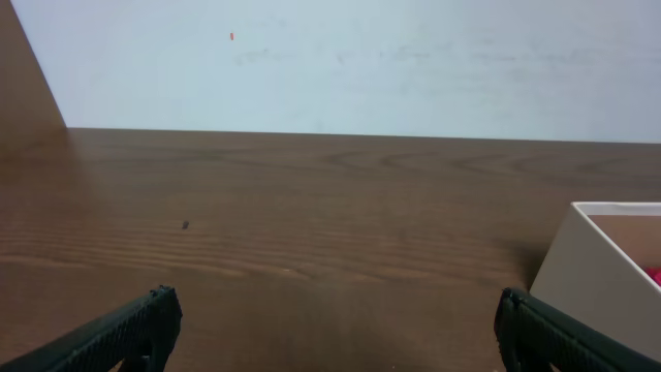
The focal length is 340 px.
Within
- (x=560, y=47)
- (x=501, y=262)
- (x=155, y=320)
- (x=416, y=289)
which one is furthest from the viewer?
(x=560, y=47)

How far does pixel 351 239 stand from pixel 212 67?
0.39 meters

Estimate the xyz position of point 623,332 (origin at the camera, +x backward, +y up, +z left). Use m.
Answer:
(-0.195, -0.086, -0.170)

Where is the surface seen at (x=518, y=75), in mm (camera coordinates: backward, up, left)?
(-537, 178, -298)

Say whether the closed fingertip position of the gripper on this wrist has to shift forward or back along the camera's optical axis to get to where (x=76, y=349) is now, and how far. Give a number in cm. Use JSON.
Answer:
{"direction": "back", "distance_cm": 3.2}

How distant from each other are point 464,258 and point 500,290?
46 millimetres

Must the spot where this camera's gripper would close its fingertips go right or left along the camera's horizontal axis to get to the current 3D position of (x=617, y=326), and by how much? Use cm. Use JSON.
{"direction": "right", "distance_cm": 17.2}

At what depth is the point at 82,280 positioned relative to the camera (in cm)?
31.5

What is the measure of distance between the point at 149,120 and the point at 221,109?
0.14 m

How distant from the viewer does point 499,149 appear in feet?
1.85

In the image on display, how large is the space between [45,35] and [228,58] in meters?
0.30

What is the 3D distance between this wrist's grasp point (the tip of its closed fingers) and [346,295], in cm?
22.1

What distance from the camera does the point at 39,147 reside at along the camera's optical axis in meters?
0.56

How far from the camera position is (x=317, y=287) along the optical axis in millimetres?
312

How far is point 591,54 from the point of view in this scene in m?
0.52

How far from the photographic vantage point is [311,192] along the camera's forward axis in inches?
17.61

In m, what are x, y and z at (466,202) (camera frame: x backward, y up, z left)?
(-0.434, -0.020, -0.171)

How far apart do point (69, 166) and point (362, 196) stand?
444 mm

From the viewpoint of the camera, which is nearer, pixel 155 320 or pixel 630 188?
pixel 155 320

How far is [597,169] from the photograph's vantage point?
506 mm

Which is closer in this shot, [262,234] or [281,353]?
[281,353]

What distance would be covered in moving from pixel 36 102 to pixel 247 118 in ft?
1.19

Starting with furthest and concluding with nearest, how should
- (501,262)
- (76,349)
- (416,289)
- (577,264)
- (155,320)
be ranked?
1. (501,262)
2. (416,289)
3. (577,264)
4. (155,320)
5. (76,349)

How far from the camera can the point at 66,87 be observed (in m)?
0.59

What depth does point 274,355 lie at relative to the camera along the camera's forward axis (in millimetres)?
255

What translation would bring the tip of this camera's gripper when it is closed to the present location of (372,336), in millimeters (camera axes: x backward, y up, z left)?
(-176, -88, -32)

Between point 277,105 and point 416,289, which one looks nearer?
point 416,289
